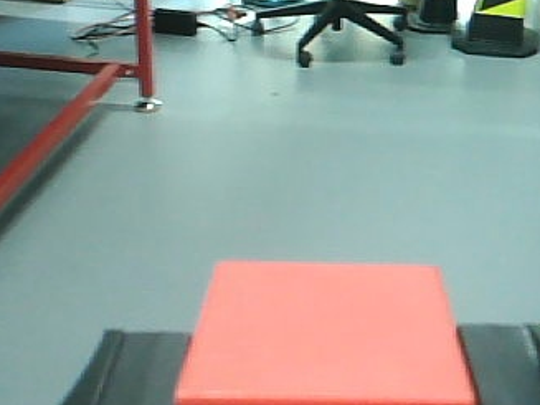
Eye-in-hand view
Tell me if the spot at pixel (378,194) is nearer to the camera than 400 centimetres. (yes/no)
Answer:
yes
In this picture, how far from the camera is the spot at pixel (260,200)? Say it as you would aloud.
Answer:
two hundred twelve centimetres
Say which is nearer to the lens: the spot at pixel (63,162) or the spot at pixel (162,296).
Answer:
the spot at pixel (162,296)
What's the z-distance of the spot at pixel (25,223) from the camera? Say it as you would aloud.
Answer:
two hundred three centimetres
